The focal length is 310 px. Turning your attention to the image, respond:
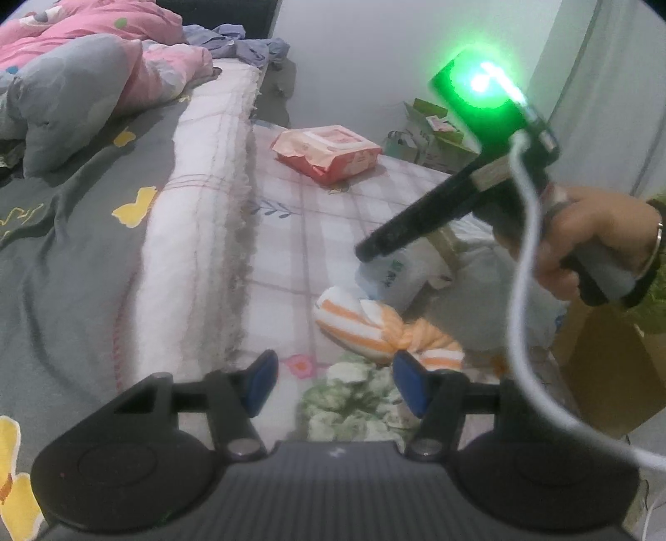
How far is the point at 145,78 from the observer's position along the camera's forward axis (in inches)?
14.06

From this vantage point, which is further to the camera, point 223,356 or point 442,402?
point 223,356

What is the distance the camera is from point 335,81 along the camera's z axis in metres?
1.590

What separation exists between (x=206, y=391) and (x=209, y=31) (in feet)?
5.902

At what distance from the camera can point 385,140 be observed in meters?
1.807

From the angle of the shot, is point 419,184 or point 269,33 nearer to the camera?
point 419,184

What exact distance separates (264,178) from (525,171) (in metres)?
0.344

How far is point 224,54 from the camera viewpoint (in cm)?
103.4

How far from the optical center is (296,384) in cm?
21.1

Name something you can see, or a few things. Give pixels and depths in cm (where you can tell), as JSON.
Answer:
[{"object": "rolled white blanket", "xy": [196, 232], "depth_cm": 21.0}, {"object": "sheet", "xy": [288, 249], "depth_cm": 31.4}, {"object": "orange-and-white striped soft toy", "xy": [385, 328]}, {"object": "red wipes pack", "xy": [327, 153], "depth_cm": 41.8}, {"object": "cardboard box", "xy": [604, 366]}, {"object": "clear plastic box", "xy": [393, 277]}]

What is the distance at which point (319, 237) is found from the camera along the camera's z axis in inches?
13.68

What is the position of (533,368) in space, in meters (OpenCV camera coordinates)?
(0.223, 0.097, 0.297)

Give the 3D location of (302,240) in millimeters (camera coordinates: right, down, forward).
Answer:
(-40, -46, 332)

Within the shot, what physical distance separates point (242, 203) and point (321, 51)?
171.7 centimetres

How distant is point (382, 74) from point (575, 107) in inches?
46.34

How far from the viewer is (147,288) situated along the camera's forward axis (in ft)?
0.518

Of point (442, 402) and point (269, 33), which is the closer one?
point (442, 402)

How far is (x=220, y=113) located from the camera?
0.405 meters
